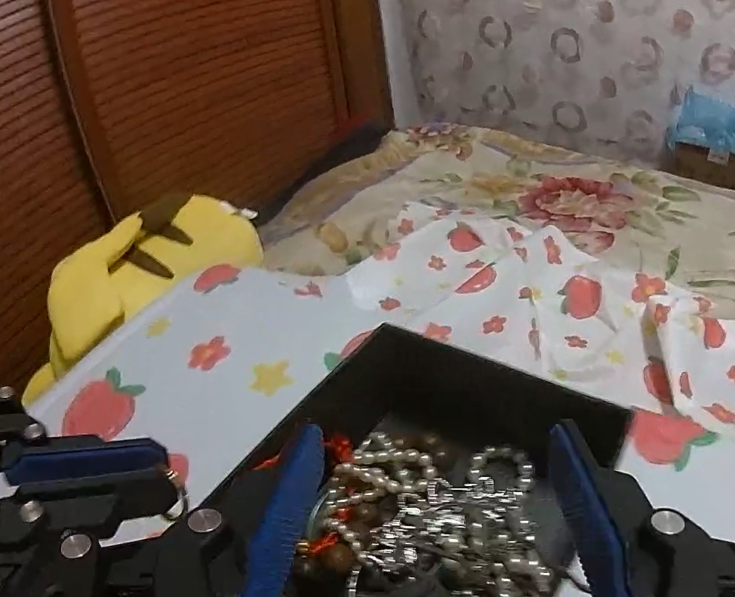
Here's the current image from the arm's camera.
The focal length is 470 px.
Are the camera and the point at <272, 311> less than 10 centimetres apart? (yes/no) No
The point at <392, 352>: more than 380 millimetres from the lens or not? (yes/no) No
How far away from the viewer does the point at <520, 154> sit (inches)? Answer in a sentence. The z-distance from the camera to the point at <520, 154> is 46.9 inches.
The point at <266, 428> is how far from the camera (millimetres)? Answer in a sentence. Seen from the camera, the point at <266, 428> lies at a depth of 265 millimetres.
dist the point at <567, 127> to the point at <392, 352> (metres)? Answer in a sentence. The segment joining the point at <567, 127> and the point at <392, 352> has a length of 1.922 metres.
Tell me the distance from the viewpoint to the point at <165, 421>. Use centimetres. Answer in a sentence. From the viewpoint of this photo, the point at <165, 421> is 28.6 centimetres away.
